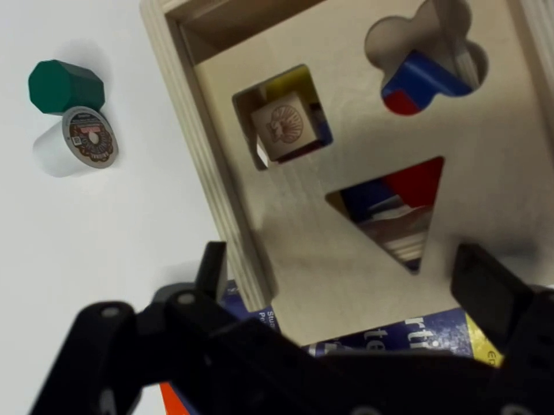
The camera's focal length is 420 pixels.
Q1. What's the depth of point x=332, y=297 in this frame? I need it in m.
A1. approx. 0.181 m

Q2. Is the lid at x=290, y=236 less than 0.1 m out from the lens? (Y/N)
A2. N

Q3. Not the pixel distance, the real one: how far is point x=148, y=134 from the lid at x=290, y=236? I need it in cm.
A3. approx. 20.4 cm

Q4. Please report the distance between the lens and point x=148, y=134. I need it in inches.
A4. approx. 13.3 in

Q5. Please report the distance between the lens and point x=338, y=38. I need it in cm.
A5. approx. 16.5 cm

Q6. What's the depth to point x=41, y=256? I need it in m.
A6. approx. 0.379 m

